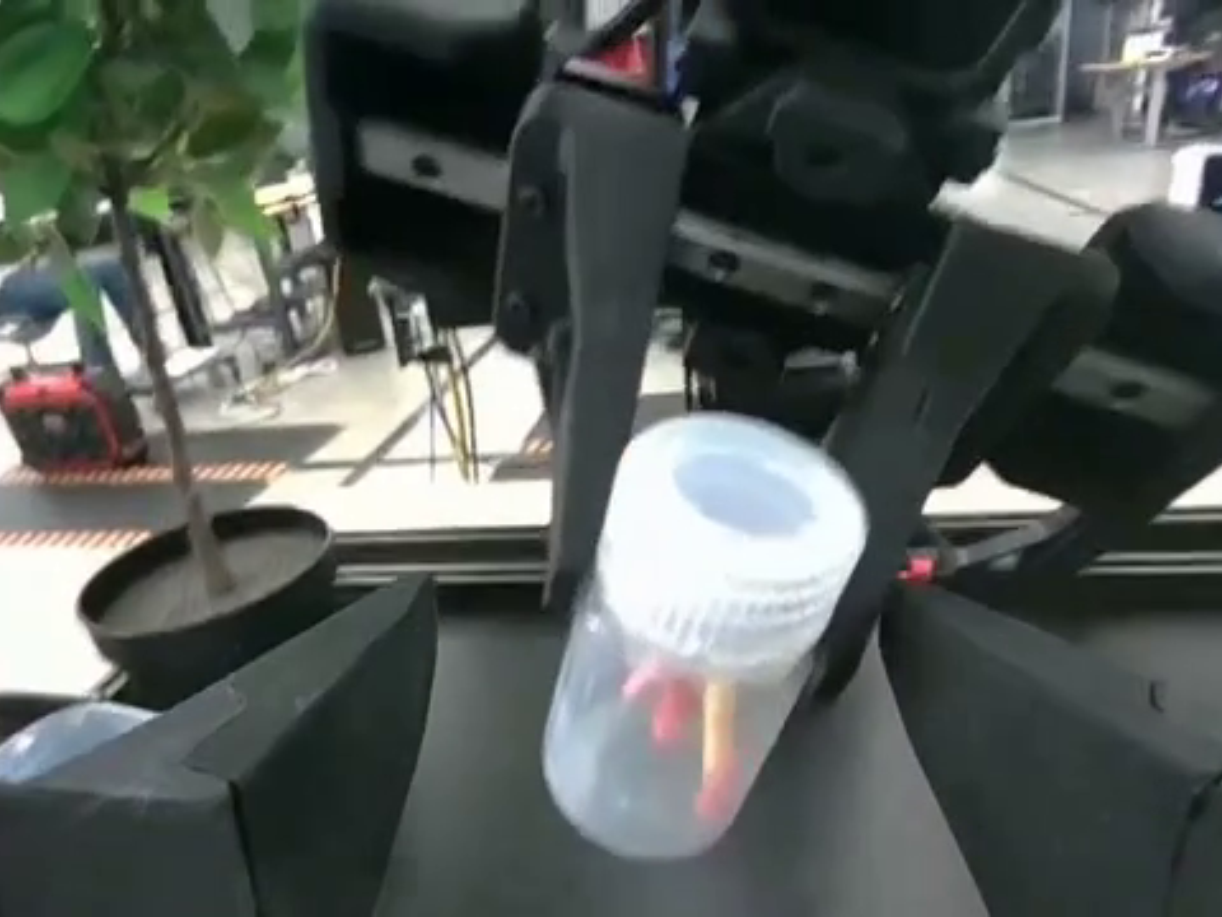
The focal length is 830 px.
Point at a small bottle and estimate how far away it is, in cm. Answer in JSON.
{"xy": [737, 526], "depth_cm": 9.5}
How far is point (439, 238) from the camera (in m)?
0.17
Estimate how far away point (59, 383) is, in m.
3.16
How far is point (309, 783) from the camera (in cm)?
6.9
